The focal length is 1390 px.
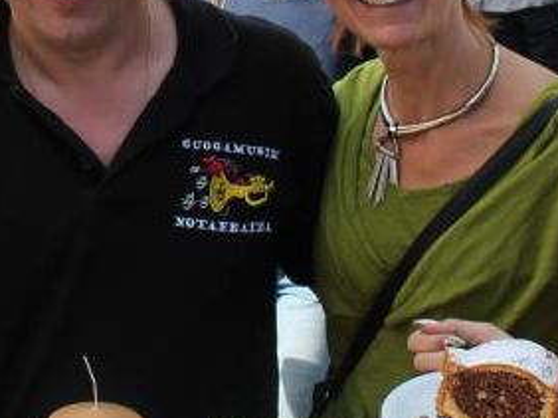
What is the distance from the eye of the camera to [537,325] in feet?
6.82

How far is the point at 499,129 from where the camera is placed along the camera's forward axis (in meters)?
2.11

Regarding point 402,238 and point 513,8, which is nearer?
point 402,238

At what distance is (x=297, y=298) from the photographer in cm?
346

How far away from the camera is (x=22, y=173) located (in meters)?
2.00

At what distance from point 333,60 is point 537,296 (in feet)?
8.02

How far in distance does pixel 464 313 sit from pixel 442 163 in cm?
23

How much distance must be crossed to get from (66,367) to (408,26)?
723 millimetres

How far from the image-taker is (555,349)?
7.00 feet

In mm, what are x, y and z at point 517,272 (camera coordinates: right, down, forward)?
(338, 89, 2031)

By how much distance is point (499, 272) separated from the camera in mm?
2029

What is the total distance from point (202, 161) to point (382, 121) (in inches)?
12.9

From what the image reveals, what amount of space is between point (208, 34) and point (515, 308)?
615 mm

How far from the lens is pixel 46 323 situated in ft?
6.64

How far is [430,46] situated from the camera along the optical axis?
2.16 meters

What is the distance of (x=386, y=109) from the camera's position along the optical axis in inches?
88.3

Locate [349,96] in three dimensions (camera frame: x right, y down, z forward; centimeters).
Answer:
(12, -19, 234)

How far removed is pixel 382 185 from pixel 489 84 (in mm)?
226

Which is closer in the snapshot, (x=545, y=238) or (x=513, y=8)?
(x=545, y=238)

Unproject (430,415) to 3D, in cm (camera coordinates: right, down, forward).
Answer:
(20, 27, 188)
